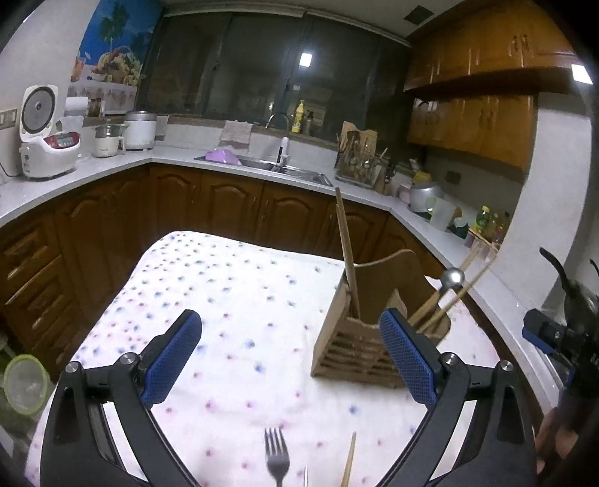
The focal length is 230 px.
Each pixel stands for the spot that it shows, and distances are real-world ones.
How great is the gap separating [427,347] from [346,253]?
18.4 centimetres

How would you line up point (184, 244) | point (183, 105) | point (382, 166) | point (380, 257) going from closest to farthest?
point (184, 244) → point (380, 257) → point (382, 166) → point (183, 105)

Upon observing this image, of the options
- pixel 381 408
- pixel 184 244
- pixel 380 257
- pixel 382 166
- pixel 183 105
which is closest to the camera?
pixel 381 408

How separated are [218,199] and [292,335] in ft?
3.436

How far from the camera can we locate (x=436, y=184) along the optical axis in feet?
3.871

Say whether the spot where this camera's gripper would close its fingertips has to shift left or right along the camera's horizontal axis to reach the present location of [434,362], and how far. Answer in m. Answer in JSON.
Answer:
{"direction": "right", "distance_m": 0.053}

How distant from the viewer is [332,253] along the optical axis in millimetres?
1355

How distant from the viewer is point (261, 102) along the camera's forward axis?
5.211 feet

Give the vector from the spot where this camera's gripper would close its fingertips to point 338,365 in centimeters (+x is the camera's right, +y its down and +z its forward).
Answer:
(6.5, 11.7, 13.1)

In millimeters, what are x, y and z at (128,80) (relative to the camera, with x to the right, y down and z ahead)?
(-1351, -1402, 1212)

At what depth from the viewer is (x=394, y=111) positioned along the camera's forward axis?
154.9 centimetres

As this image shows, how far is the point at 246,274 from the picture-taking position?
448 mm

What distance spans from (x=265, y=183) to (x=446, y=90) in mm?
1332

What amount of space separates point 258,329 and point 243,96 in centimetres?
185.0

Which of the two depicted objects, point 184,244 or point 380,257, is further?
point 380,257

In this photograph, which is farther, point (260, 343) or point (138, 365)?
point (260, 343)

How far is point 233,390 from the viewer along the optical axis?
23.2cm

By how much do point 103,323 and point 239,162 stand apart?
1.430 metres

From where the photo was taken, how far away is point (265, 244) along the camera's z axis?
1.339m

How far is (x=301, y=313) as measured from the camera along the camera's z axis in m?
0.385

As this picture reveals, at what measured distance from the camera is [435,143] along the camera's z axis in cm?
117.3

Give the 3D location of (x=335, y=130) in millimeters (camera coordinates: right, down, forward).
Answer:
(377, -919, 1657)

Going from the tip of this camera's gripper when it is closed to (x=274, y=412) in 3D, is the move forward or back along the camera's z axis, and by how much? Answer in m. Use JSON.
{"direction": "forward", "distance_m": 0.087}

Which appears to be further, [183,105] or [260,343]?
[183,105]

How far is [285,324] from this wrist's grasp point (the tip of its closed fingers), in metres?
0.242

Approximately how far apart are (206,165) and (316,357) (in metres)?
1.133

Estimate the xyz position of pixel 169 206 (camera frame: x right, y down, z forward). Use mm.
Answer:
(-710, -235, 1243)
